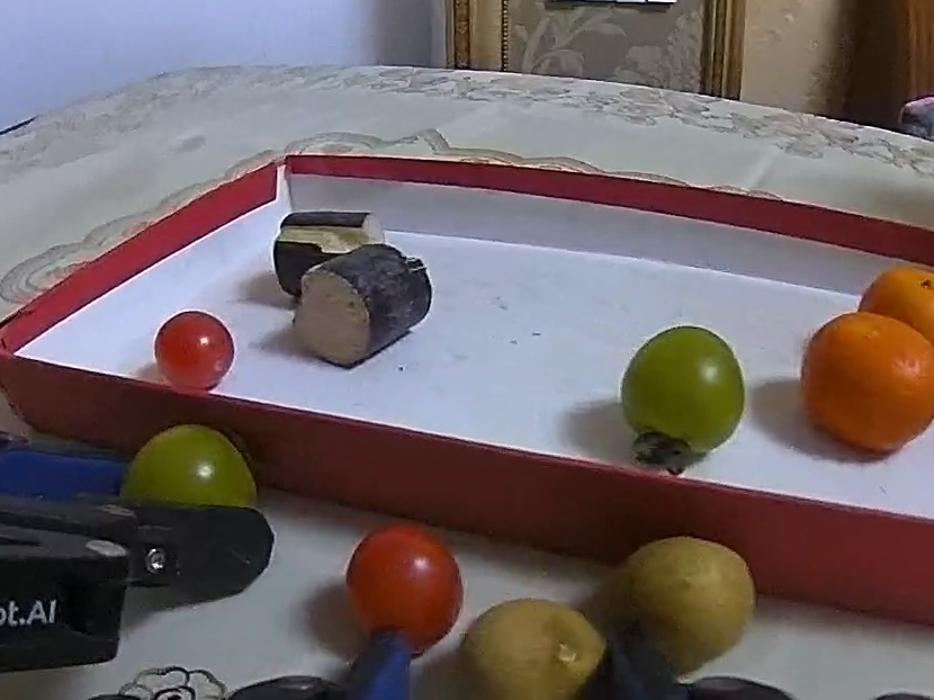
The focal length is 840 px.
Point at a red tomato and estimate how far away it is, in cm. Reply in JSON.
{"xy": [403, 580], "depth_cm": 16.6}
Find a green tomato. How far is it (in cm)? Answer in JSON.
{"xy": [190, 463], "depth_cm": 18.7}
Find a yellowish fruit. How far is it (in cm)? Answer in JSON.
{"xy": [533, 655], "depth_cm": 14.2}
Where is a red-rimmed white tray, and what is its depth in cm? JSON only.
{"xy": [496, 239], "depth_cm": 35.7}
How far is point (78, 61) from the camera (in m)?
0.88
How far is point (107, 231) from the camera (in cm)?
39.9
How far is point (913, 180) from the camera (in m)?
0.48
